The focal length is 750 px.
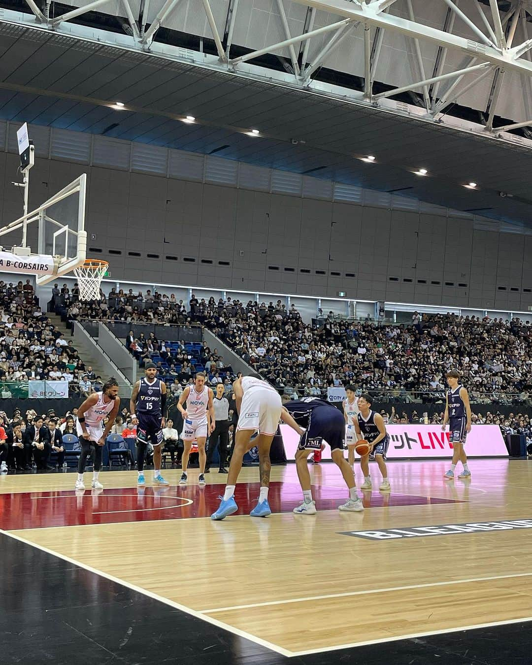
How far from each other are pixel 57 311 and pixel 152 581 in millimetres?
26270

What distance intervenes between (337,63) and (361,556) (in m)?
21.5

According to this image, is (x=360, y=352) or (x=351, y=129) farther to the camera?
(x=360, y=352)

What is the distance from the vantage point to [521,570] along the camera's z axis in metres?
6.64

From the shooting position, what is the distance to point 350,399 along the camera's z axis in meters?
14.5

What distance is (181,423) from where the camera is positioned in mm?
22156

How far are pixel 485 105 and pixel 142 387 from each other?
21.6 m

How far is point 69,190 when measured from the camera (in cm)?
1802

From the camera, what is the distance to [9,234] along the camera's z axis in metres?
21.0

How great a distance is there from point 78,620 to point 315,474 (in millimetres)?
11978

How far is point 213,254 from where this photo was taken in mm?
37562

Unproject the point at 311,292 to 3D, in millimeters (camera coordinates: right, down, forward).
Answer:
(2392, -2131, 40000)

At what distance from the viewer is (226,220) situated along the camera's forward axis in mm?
37875

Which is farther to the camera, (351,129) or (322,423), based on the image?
(351,129)

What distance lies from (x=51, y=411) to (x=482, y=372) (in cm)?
2436

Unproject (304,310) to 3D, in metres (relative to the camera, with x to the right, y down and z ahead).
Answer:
(2.10, -1.22, 40.91)

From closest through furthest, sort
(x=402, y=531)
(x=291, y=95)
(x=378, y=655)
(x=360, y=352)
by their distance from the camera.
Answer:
(x=378, y=655)
(x=402, y=531)
(x=291, y=95)
(x=360, y=352)

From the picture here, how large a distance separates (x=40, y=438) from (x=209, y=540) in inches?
412

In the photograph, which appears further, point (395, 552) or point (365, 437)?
point (365, 437)

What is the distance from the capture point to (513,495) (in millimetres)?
13242

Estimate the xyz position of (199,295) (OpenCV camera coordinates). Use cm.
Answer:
(-335, -188, 3816)

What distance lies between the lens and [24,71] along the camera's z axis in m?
24.7

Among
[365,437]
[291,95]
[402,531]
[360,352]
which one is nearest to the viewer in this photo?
[402,531]
